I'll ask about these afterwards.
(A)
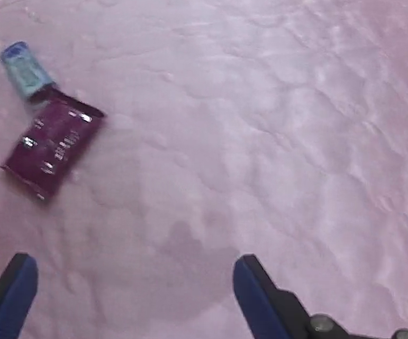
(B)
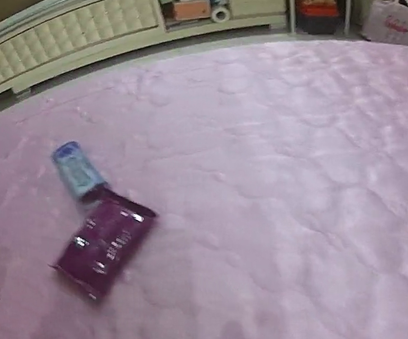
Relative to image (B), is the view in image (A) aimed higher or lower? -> lower
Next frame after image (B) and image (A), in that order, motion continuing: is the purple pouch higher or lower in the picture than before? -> higher
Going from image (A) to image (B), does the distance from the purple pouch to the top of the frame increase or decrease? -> increase
